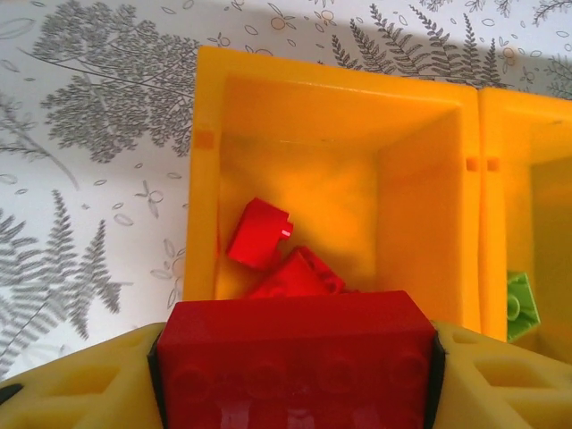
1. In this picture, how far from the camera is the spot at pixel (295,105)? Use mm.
Approximately 156 mm.
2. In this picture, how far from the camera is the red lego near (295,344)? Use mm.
Approximately 74 mm.
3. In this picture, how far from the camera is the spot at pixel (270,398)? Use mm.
Approximately 76 mm.
